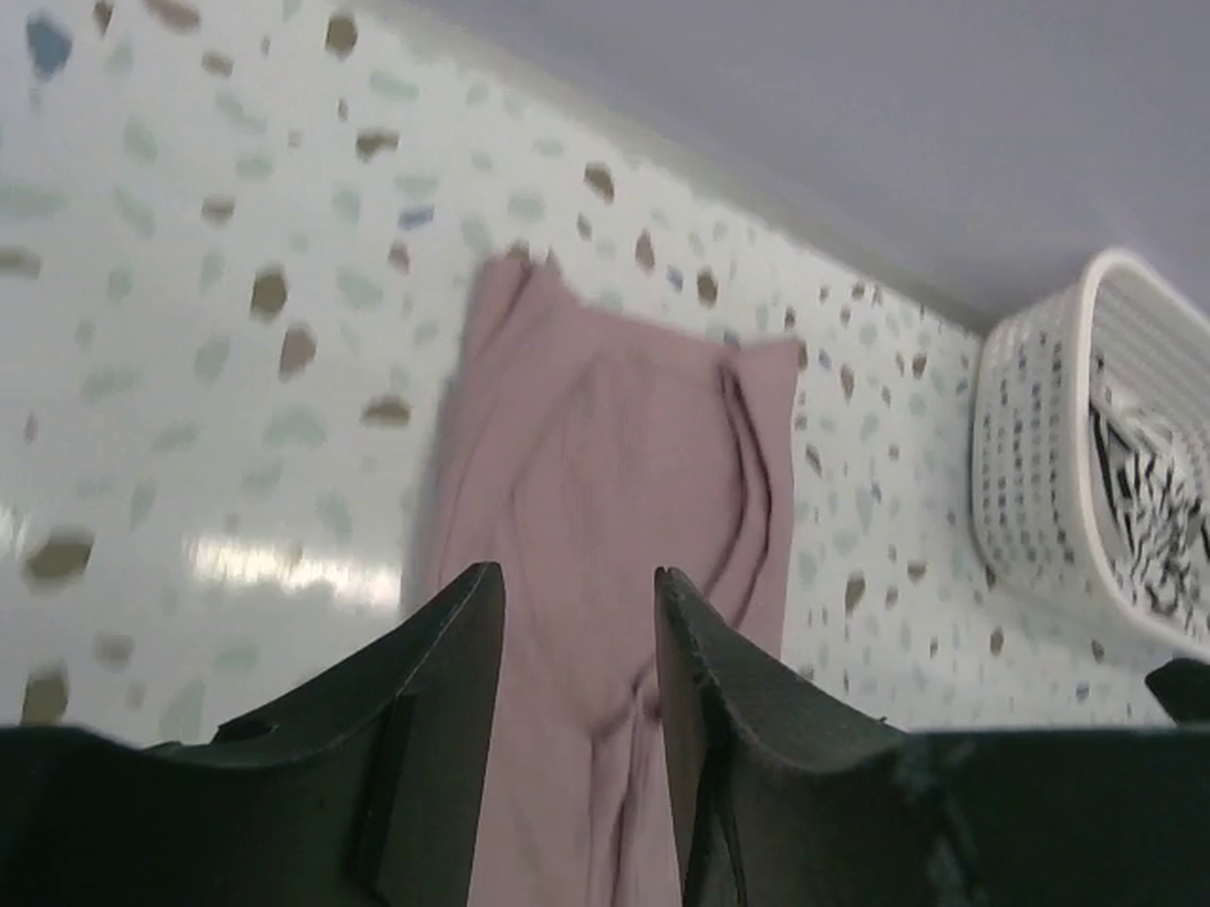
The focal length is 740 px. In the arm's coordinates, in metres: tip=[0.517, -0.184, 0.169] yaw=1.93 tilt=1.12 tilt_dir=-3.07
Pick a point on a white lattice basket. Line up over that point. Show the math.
White lattice basket: pixel (1031, 467)
Going straight down, the gripper lands at: (378, 593)
Gap right in the image ≈ 0.364 m
Gap up in the image ≈ 0.077 m
Image right, in the arm's axes = (cos(yaw), sin(yaw)) = (cos(1.93), sin(1.93)) = (-0.352, 0.936)
Image up, in the arm's axes = (-sin(yaw), cos(yaw)) = (-0.936, -0.352)
Move = gap right × image right + gap up × image up = 0.364 × (-0.352, 0.936) + 0.077 × (-0.936, -0.352) = (-0.200, 0.314) m
Target = tip + move = (0.517, -0.184) + (-0.200, 0.314) = (0.317, 0.130) m
Length of the move = √((-0.200)² + 0.314²) = 0.372 m
Lined up to begin with (within 0.02 m)? 0.372 ≥ 0.02, so no
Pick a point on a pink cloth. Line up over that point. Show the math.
Pink cloth: pixel (615, 448)
Going straight down, the gripper lands at: (378, 593)
Gap right in the image ≈ 0.103 m
Gap up in the image ≈ 0.067 m
Image right, in the arm's axes = (cos(yaw), sin(yaw)) = (cos(1.93), sin(1.93)) = (-0.352, 0.936)
Image up, in the arm's axes = (-sin(yaw), cos(yaw)) = (-0.936, -0.352)
Move = gap right × image right + gap up × image up = 0.103 × (-0.352, 0.936) + 0.067 × (-0.936, -0.352) = (-0.099, 0.073) m
Target = tip + move = (0.517, -0.184) + (-0.099, 0.073) = (0.418, -0.111) m
Length of the move = √((-0.099)² + 0.073²) = 0.123 m
Lined up to begin with (within 0.02 m)? 0.123 ≥ 0.02, so no
